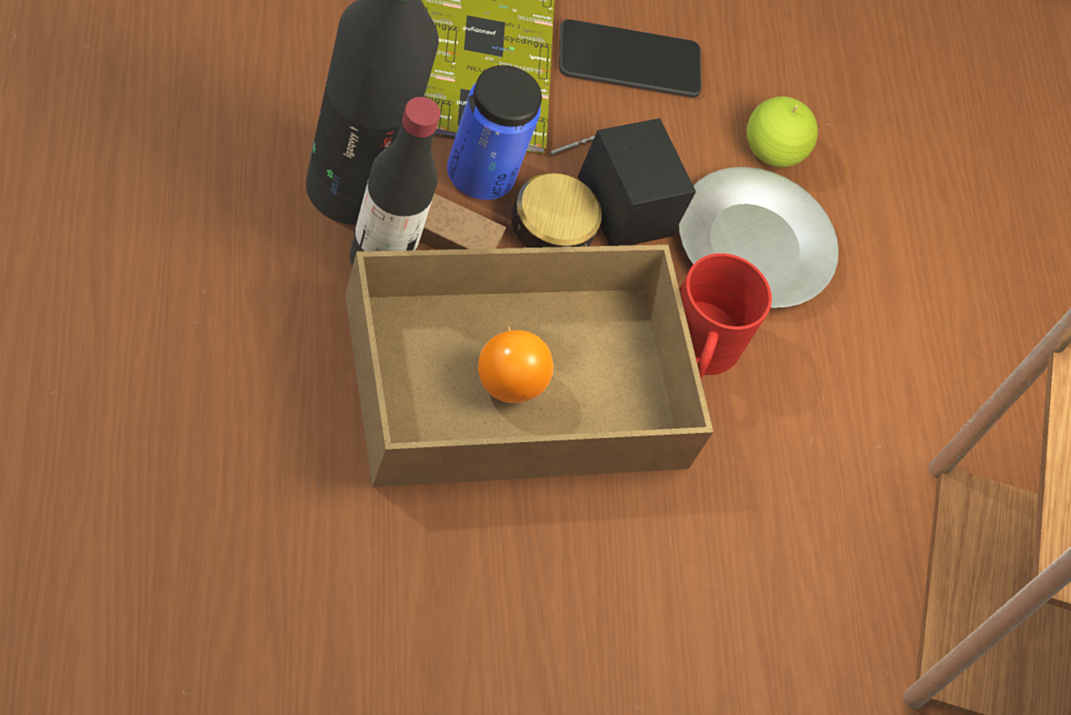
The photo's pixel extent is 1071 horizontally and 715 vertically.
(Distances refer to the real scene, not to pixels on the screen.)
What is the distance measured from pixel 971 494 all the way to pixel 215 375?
722mm

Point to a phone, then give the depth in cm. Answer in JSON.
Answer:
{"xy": [630, 59], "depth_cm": 195.7}

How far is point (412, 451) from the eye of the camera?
5.248ft

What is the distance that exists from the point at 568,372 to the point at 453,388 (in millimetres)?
114

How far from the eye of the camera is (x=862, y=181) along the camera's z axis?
1.957 meters

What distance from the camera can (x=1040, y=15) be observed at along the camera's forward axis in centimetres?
214.3

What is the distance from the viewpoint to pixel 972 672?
66.22 inches

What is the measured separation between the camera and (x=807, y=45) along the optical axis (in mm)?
2036

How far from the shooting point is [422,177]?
5.349 ft

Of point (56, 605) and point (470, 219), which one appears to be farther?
point (470, 219)

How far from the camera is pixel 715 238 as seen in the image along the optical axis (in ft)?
6.135

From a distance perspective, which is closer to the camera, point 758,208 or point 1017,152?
point 758,208

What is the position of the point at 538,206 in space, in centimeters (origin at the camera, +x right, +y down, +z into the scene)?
(0.3, -14.6, 180.1)

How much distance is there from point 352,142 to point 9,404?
37.9 centimetres

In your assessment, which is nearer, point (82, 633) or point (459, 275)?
point (82, 633)

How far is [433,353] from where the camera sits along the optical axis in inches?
68.07

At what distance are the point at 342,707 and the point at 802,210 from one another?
2.348 ft

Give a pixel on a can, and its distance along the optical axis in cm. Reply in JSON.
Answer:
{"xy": [555, 213], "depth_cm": 180.2}

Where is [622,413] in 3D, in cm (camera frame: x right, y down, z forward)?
(8.1, 5.2, 174.4)
